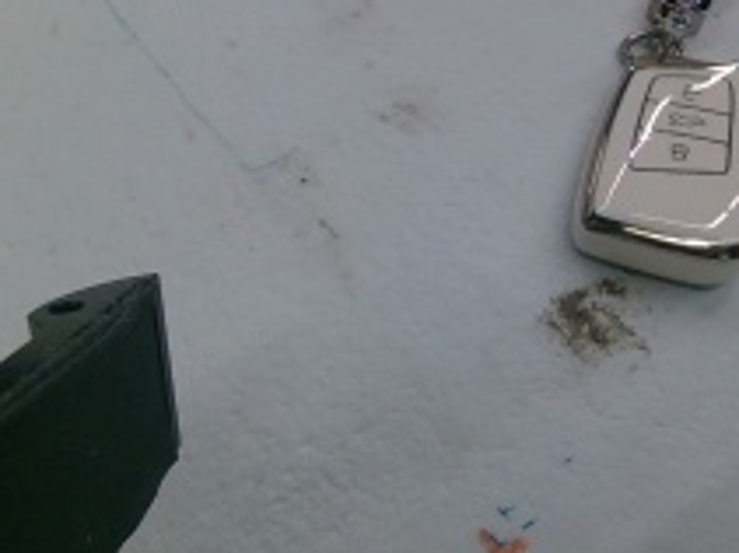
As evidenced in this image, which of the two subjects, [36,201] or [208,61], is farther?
[208,61]

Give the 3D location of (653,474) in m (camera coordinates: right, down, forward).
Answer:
(0.056, 0.039, 0.146)

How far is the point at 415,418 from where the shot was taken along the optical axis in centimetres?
15.4

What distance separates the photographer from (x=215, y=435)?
153 millimetres

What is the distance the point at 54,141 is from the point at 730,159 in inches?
6.38

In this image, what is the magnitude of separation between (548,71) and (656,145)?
48 millimetres

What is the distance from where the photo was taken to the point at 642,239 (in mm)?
160

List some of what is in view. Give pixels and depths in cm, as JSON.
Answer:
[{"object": "key fob", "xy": [677, 169], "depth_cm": 16.7}]

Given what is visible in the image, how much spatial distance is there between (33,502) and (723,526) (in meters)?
0.123

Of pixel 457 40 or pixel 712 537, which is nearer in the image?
pixel 712 537

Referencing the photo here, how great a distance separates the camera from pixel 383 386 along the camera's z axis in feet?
0.517

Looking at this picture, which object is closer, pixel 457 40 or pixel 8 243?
pixel 8 243

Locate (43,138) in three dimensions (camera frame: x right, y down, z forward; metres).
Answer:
(-0.079, -0.034, 0.195)

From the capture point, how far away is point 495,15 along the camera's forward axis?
0.219 metres

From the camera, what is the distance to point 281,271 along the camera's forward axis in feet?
0.568

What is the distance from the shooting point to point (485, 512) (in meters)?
0.143

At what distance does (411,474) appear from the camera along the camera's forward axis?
148mm
